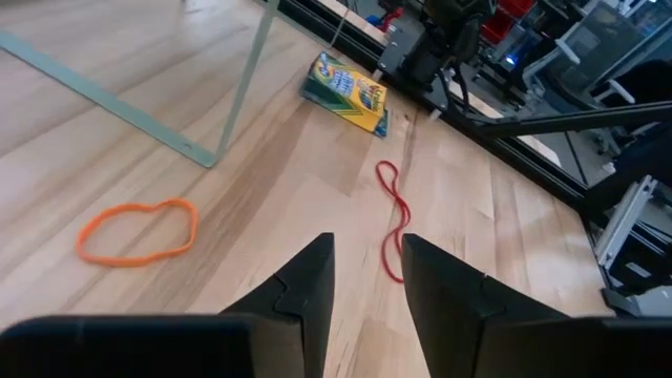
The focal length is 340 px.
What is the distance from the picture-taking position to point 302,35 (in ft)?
1.606

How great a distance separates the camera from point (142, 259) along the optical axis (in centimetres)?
20.4

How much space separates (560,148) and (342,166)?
138.92 inches

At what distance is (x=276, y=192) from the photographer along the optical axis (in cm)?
28.9

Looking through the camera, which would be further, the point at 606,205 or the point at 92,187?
the point at 606,205

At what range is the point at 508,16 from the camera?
10.691ft

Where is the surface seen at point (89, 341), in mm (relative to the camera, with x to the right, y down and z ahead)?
(-26, 16, 35)

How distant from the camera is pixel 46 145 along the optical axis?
221mm

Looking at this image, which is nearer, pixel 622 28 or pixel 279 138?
pixel 279 138

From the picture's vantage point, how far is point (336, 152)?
1.183 ft

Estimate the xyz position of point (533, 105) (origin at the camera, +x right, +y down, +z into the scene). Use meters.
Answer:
(1.713, -0.761, 2.963)

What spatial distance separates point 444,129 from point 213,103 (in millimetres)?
342

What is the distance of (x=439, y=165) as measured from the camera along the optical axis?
0.444 m

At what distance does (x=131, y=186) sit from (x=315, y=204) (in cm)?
14.1

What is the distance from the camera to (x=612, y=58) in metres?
2.798

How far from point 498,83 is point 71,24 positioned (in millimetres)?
3716

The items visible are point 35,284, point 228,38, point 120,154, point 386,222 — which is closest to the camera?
point 35,284
